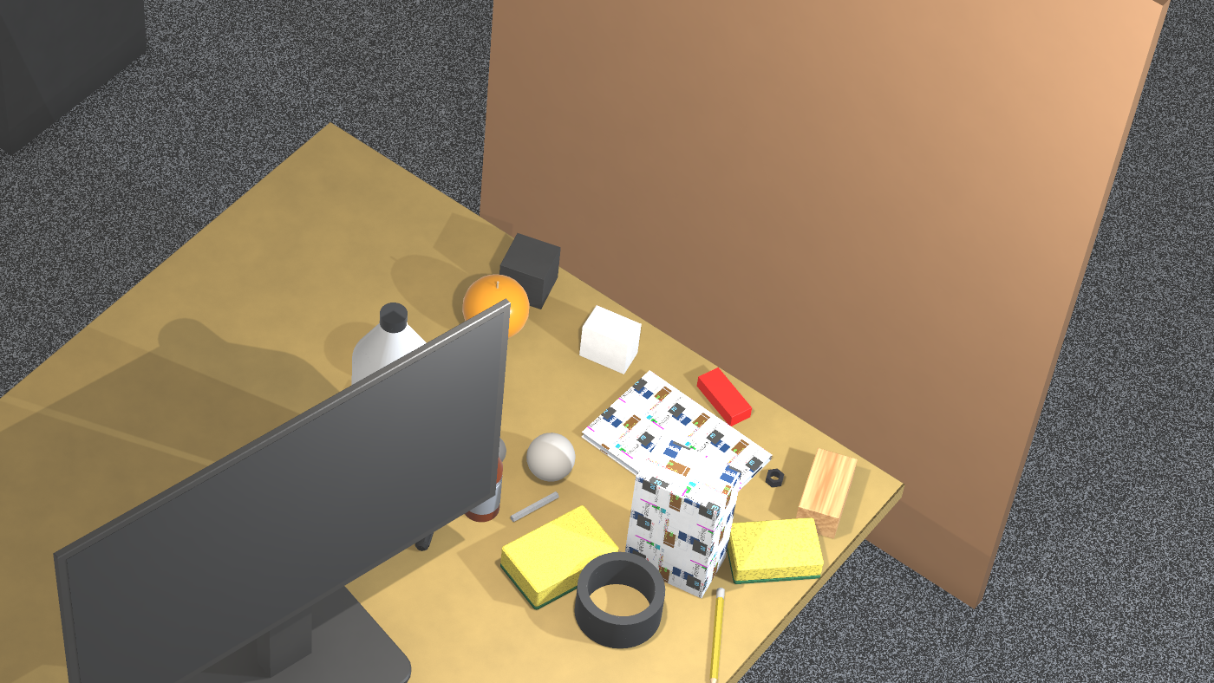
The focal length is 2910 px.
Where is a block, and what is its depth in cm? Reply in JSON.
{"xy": [724, 397], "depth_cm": 347.1}
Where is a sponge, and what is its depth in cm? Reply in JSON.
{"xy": [555, 556], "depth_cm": 328.3}
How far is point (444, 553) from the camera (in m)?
3.32
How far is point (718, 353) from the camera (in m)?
4.14
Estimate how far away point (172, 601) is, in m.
2.92
